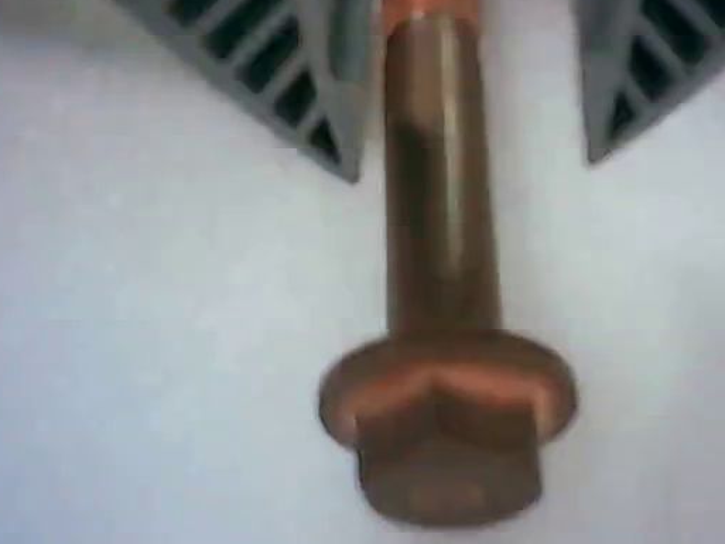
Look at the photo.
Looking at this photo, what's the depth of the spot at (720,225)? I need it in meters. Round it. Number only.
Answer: 0.13
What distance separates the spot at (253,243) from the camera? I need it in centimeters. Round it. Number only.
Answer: 13
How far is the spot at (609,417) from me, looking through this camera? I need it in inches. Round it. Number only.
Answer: 6
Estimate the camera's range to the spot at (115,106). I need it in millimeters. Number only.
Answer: 113
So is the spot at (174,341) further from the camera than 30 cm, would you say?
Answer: no
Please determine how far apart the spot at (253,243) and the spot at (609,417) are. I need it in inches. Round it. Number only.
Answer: 4
